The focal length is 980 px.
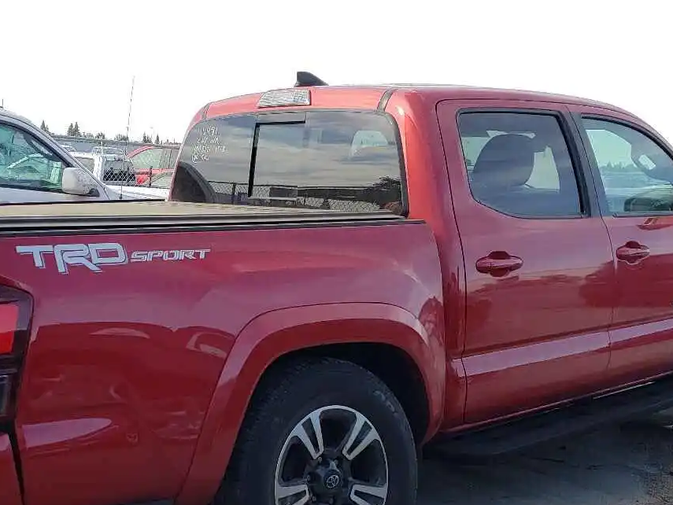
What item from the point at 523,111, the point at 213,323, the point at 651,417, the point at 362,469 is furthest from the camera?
the point at 651,417

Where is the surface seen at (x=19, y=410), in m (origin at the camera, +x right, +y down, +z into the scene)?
(-0.88, 0.44, 2.65)

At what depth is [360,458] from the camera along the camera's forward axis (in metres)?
3.53

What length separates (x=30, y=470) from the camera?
268 centimetres

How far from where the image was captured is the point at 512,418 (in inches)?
172

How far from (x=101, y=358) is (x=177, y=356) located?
255 millimetres

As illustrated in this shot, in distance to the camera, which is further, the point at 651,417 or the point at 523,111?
the point at 651,417

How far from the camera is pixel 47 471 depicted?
2712 millimetres

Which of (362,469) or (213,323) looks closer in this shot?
(213,323)

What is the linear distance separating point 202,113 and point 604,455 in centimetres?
291

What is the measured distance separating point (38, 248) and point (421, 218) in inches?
65.7

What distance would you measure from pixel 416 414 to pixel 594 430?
3.58ft

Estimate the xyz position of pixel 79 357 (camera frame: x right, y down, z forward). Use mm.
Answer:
(-729, 297, 2722)

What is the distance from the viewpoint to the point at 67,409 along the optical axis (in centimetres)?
273

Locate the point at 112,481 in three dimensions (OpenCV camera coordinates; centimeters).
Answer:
(-67, 69, 286)

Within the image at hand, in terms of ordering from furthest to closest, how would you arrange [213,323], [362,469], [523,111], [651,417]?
[651,417] → [523,111] → [362,469] → [213,323]

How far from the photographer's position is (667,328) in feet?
16.4

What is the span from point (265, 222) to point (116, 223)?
0.58 m

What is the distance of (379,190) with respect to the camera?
4022 millimetres

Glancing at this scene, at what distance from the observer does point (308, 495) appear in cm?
337

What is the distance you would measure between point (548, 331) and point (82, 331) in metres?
2.28

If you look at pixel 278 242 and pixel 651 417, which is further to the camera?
pixel 651 417

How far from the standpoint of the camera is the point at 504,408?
4231mm
